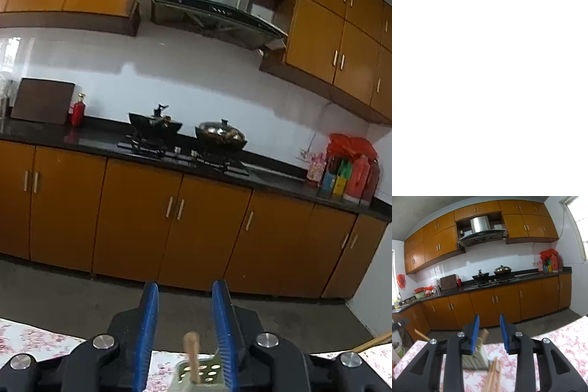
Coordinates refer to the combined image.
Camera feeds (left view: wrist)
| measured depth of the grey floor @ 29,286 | 1.22 meters |
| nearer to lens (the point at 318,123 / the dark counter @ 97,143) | the dark counter @ 97,143 |
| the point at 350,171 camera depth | 1.85 meters |
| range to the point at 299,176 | 2.07 meters |
